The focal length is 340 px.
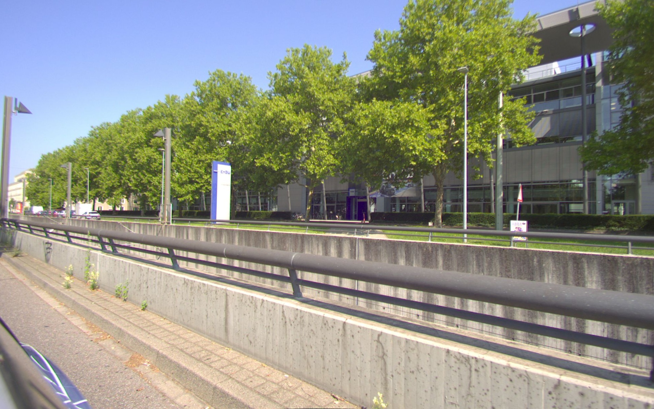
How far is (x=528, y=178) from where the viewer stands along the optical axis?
3877 centimetres

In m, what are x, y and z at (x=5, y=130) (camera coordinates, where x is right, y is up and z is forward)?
(-15.23, 3.39, 16.35)

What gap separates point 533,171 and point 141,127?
177 ft

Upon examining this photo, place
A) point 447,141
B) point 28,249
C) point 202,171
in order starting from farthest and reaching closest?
point 202,171 → point 447,141 → point 28,249

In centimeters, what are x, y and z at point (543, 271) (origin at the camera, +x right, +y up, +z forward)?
(534, -159, 820)

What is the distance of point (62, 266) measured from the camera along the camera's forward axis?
7.47m

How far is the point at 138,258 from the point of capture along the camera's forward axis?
953 inches

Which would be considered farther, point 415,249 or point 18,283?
point 415,249

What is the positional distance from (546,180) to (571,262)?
117 ft

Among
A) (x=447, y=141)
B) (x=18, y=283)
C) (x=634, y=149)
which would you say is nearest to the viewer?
(x=18, y=283)

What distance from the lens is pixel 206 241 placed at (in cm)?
1832

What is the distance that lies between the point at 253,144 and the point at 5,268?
24.5m

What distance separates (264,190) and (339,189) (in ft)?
81.3

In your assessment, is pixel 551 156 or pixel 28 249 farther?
pixel 551 156

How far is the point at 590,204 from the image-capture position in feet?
115

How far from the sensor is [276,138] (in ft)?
101

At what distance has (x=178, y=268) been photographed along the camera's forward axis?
20228mm

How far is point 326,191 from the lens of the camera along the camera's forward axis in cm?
5903

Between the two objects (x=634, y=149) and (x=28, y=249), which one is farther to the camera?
(x=634, y=149)

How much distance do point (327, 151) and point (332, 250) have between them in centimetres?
1703

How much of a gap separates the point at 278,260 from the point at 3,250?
9.64 meters

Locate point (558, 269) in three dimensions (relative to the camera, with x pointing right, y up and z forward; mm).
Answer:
(5551, -1496, 7968)

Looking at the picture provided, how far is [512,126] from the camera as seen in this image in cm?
2421
